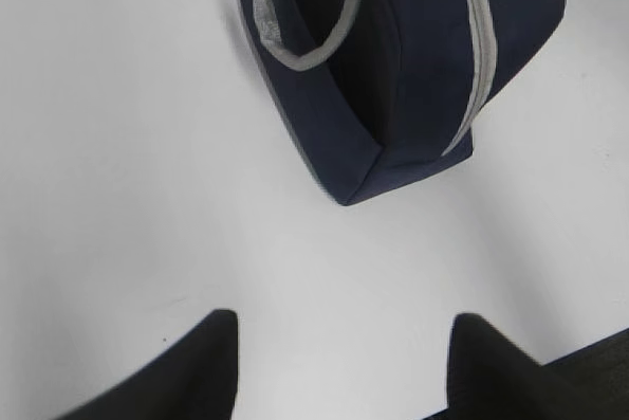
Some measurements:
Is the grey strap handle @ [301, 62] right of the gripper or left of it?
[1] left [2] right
[1]
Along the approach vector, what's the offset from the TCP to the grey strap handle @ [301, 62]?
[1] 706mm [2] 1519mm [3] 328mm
[3]
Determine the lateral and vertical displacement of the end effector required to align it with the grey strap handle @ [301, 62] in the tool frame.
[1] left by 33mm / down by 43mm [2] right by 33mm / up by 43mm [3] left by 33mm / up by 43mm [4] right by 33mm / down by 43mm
[3]
